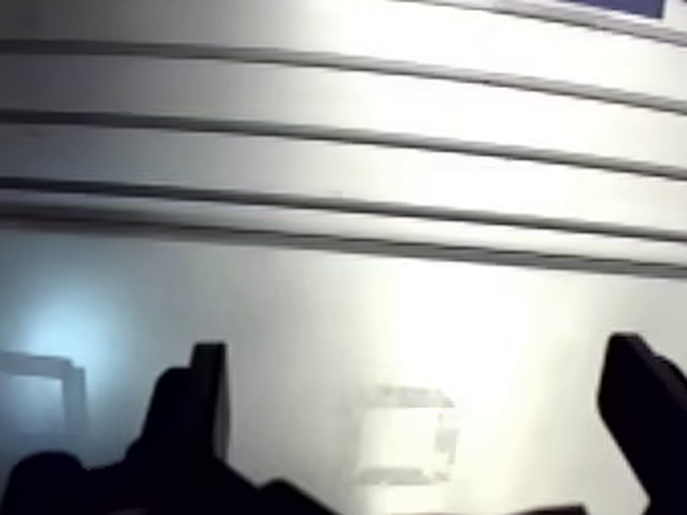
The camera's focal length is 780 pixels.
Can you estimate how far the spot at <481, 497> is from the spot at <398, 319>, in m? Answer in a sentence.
A string stretched from the spot at <398, 319> to the spot at <481, 497> would measure 0.195 meters.

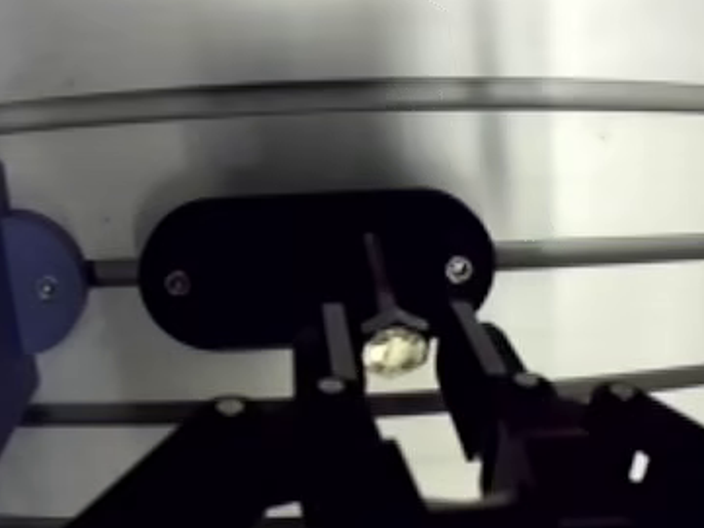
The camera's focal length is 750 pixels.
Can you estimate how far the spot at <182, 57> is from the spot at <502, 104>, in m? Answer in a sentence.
A string stretched from the spot at <502, 104> to the spot at <182, 57> would measure 0.094 meters.

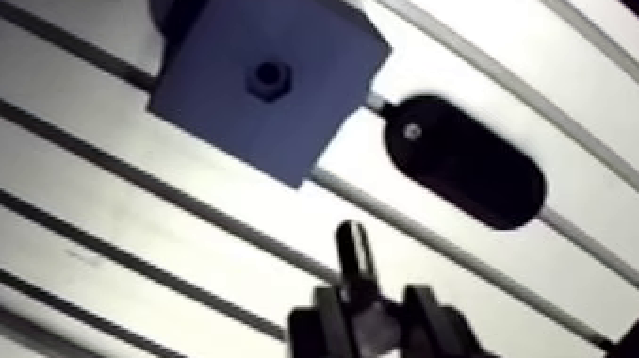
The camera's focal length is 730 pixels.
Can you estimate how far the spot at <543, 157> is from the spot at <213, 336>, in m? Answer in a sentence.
A string stretched from the spot at <213, 336> to the spot at <543, 157> would measure 0.222 meters.

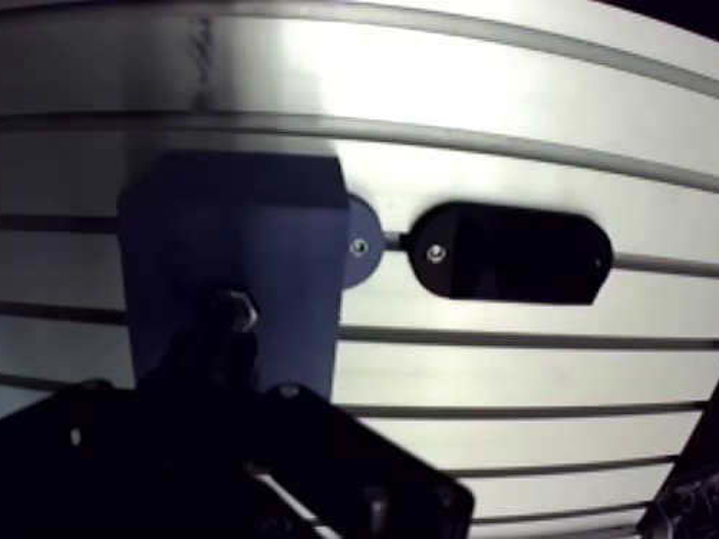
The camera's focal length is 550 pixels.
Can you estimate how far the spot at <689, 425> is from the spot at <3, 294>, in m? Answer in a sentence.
A string stretched from the spot at <3, 294> to the spot at <689, 425> would measure 0.440 meters.

